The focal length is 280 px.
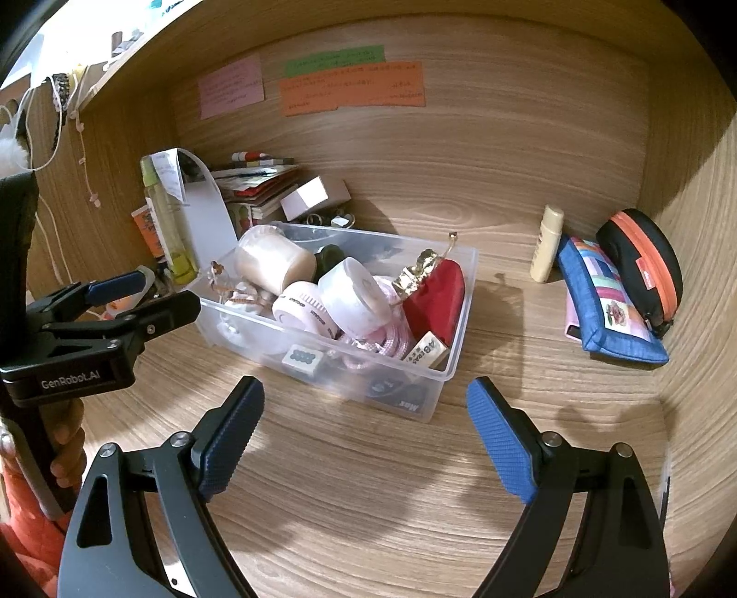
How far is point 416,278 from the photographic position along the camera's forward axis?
9.89 inches

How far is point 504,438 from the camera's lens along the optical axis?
0.072 m

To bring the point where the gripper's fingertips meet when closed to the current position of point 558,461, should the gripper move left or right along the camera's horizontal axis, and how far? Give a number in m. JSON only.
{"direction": "right", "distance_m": 0.050}

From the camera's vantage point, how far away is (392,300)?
0.874 feet

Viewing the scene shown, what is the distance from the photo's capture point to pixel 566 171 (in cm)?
25.9

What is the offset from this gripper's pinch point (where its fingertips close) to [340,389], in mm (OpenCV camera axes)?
(-20, 28, 86)

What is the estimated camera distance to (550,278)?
0.324 m

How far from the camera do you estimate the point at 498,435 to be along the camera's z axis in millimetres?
76

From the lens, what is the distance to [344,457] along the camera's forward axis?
185 mm

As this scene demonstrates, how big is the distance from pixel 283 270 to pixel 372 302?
0.093 meters

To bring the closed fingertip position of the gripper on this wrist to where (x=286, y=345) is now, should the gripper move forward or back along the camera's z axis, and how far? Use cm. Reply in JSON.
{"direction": "forward", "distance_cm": 7.6}

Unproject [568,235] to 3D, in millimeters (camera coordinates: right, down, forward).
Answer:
(259, -91, 287)

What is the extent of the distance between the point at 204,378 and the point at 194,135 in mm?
442

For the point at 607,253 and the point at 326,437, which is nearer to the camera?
the point at 326,437

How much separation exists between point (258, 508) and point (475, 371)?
207 mm

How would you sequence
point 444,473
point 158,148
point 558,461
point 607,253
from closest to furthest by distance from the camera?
point 558,461 < point 444,473 < point 607,253 < point 158,148

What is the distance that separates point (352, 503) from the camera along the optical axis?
0.157 meters

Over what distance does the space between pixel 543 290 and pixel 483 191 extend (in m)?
0.148

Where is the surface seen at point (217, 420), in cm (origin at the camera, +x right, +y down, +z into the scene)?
(-4.6, 3.6, 7.5)

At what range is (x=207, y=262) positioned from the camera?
392 mm

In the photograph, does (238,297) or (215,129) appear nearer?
(238,297)

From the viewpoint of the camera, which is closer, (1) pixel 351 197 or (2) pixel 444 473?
(2) pixel 444 473

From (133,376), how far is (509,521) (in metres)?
0.239

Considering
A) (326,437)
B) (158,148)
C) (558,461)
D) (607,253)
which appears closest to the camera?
(558,461)

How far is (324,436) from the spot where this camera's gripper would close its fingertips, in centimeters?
9.9

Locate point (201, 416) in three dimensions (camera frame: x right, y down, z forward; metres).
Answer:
(-0.147, 0.099, 0.212)

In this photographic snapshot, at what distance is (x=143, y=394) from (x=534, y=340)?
415mm
